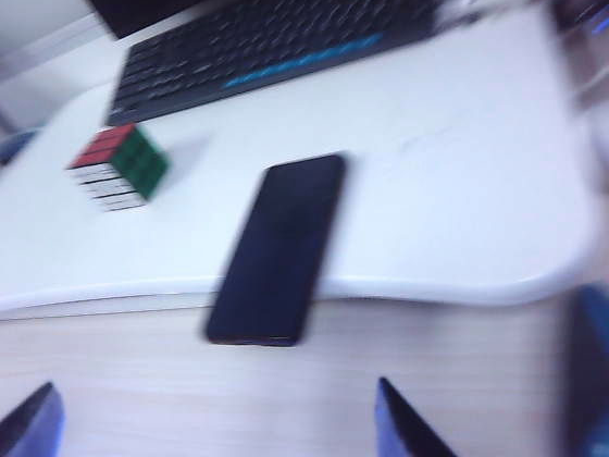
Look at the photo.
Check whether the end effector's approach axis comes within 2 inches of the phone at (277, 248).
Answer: no
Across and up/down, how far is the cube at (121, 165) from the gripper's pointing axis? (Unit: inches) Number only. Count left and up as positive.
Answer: (5.1, -5.1)
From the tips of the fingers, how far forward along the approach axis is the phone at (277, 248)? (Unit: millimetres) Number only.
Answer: 192
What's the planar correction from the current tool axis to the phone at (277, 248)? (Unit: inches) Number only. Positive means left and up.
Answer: (-0.5, -4.5)
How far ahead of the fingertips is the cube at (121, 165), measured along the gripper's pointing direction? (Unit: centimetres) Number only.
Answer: 33.0
